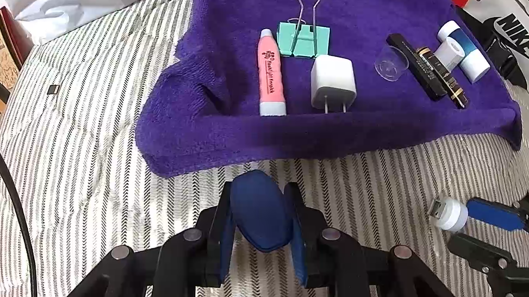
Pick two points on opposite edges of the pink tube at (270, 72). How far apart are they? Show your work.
True span ≈ 1.6 cm
Edge pixels: (258, 73), (281, 72)
Span in the image = √((281 − 258)² + (73 − 72)²) = 23 px
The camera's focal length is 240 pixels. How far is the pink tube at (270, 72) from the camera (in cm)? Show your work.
Depth = focal length × true span ÷ span in the image = 240 × 1.6 ÷ 23 = 16.7 cm
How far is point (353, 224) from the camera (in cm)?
13.3
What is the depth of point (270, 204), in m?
0.091
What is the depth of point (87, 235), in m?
0.114
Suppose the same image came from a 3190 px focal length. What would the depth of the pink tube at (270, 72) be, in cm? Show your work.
Depth = focal length × true span ÷ span in the image = 3190 × 1.6 ÷ 23 = 221.9 cm
